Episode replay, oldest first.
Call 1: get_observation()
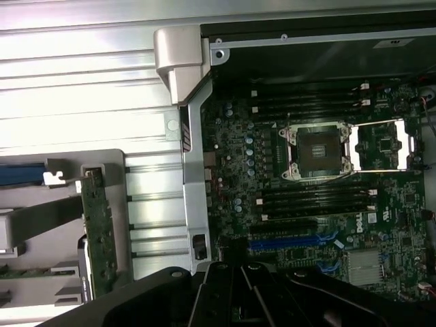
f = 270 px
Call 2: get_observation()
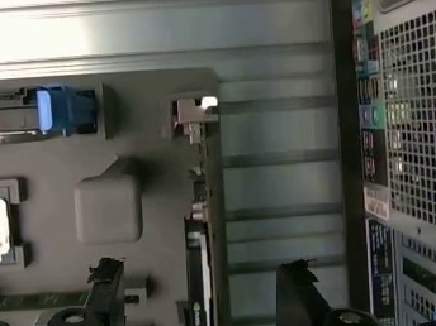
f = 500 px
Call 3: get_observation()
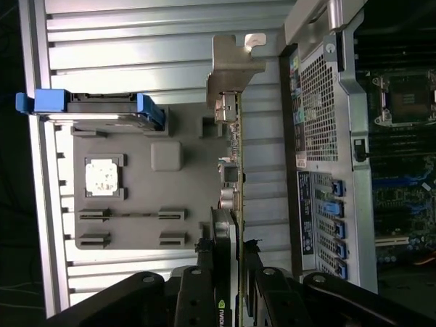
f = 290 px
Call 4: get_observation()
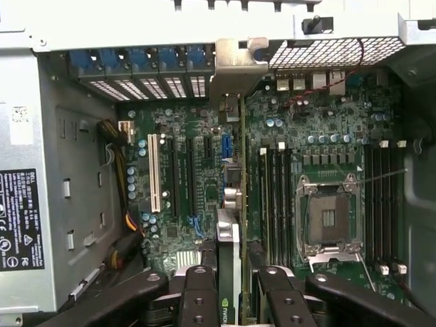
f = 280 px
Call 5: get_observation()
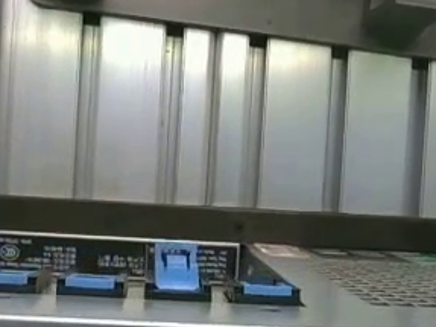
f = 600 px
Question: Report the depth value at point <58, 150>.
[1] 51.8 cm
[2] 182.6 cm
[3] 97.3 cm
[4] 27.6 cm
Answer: [4] 27.6 cm

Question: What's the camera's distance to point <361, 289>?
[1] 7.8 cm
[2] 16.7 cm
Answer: [2] 16.7 cm

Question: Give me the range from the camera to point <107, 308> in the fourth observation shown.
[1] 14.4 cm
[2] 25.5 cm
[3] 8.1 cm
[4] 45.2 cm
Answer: [3] 8.1 cm

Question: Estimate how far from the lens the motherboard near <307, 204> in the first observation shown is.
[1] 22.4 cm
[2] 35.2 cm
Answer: [2] 35.2 cm

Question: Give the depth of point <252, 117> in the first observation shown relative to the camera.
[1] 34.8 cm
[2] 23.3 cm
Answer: [1] 34.8 cm

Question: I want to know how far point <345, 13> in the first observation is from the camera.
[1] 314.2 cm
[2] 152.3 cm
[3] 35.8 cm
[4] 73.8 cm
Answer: [3] 35.8 cm

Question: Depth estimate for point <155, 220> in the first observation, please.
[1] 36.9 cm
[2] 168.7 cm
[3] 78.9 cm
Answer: [1] 36.9 cm

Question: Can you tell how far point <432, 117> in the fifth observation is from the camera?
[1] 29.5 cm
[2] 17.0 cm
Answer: [1] 29.5 cm

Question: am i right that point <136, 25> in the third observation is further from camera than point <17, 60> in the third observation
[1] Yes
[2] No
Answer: [2] No

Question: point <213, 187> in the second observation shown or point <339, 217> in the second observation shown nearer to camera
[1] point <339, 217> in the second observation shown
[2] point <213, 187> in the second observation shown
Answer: [2] point <213, 187> in the second observation shown

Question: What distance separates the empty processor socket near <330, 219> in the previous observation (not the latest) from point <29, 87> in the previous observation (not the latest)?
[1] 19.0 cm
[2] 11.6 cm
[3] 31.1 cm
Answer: [3] 31.1 cm

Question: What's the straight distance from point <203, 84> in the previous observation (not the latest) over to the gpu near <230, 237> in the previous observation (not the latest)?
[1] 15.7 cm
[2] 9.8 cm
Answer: [1] 15.7 cm

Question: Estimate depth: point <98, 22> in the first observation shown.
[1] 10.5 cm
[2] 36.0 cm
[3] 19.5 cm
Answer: [2] 36.0 cm

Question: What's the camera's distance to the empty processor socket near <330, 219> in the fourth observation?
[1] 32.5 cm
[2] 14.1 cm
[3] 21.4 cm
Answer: [1] 32.5 cm

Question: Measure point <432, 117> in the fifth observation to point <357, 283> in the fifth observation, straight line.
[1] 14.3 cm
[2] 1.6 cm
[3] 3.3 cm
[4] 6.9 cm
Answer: [1] 14.3 cm

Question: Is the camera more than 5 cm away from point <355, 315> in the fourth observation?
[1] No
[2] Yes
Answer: [2] Yes

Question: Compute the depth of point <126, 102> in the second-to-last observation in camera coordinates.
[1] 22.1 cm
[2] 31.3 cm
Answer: [2] 31.3 cm

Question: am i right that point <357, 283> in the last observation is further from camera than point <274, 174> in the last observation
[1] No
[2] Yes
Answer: [1] No

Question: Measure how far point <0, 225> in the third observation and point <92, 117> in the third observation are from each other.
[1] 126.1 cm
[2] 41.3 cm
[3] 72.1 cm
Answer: [1] 126.1 cm

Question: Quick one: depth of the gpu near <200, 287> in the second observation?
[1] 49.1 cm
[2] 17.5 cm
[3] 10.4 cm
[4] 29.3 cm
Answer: [4] 29.3 cm

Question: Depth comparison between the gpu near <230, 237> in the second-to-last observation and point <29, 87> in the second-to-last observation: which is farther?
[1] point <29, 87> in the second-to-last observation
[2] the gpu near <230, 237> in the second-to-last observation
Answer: [1] point <29, 87> in the second-to-last observation

